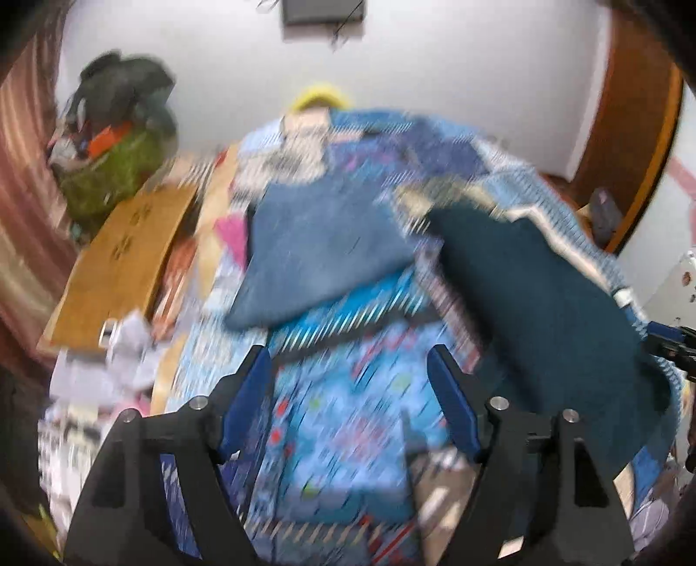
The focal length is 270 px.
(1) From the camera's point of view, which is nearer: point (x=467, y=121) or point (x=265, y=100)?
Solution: Point (x=265, y=100).
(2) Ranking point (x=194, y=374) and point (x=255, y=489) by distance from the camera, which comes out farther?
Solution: Point (x=194, y=374).
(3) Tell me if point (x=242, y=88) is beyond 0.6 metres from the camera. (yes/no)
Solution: Yes.
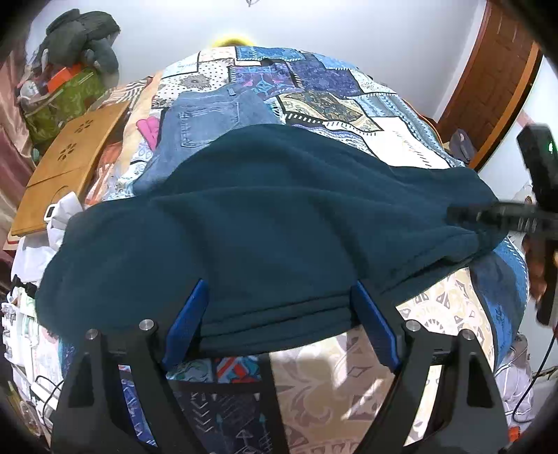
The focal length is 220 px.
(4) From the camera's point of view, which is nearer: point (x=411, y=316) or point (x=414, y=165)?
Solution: Point (x=411, y=316).
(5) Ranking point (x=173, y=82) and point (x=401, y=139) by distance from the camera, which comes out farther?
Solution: Point (x=173, y=82).
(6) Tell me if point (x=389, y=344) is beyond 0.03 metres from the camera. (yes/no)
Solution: Yes.
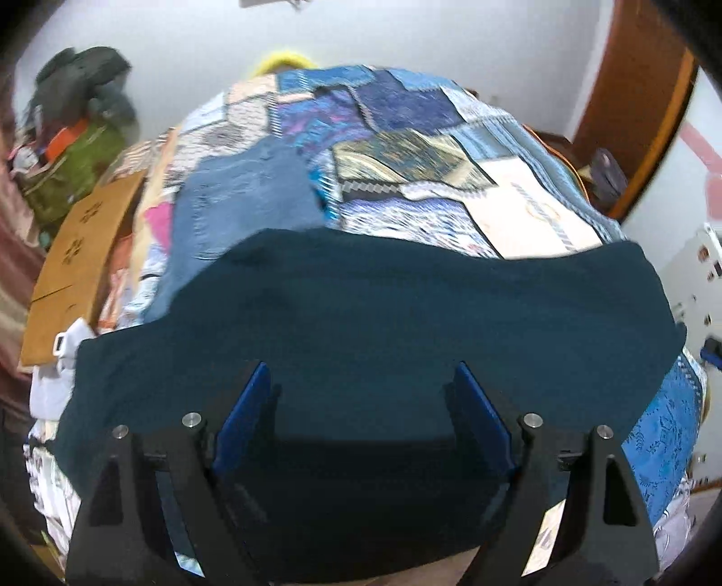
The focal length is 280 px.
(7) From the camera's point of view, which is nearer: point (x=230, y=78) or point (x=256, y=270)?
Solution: Point (x=256, y=270).
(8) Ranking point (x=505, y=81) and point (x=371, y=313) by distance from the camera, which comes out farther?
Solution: Point (x=505, y=81).
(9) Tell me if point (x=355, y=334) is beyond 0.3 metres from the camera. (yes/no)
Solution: No.
